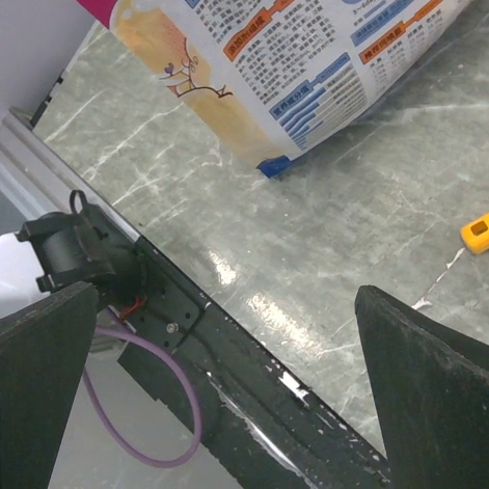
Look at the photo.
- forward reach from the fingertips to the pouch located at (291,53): 21.1 centimetres
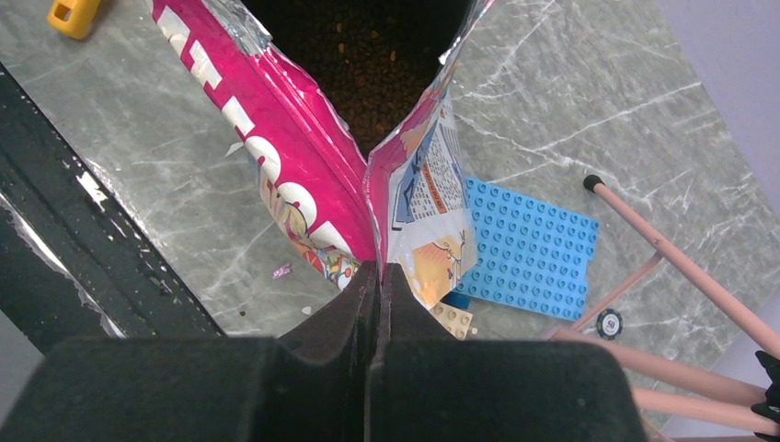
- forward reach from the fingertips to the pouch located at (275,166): 3.3 centimetres
